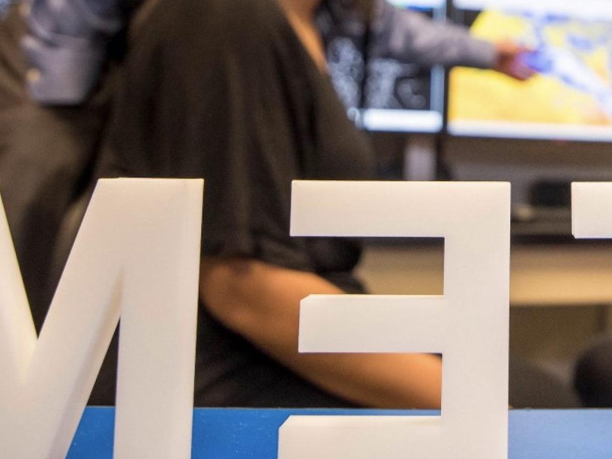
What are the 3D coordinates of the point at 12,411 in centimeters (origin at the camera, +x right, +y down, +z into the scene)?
(-19, 12, 64)

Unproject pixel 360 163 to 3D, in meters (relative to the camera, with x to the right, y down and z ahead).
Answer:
(0.07, -0.09, 1.13)

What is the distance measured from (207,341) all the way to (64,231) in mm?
729

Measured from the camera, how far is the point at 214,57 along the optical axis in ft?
3.46

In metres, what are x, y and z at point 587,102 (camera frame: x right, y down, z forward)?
(0.84, -0.38, 2.52)

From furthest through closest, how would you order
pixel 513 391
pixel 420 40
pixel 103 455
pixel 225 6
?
1. pixel 420 40
2. pixel 513 391
3. pixel 225 6
4. pixel 103 455

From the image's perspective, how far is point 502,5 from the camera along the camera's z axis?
99.3 inches

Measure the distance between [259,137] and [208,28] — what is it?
5.8 inches

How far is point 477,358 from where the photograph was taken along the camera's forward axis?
59 cm

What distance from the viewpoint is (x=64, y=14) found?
5.76 ft

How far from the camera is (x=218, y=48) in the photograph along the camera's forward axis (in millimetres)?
1054

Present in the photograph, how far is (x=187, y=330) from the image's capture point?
631mm

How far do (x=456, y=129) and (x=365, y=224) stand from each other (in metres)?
1.97

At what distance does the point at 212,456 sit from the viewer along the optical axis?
26.7 inches

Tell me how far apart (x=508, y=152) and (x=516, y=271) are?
0.47 m

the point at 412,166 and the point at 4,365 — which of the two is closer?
the point at 4,365

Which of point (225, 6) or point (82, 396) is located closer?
point (82, 396)

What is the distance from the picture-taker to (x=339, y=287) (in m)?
1.11

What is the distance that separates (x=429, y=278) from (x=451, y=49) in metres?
0.63

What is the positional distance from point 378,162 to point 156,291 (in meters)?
1.92

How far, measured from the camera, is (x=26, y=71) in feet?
6.43

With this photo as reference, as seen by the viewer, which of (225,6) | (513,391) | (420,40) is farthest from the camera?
(420,40)

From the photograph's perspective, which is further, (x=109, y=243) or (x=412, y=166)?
(x=412, y=166)
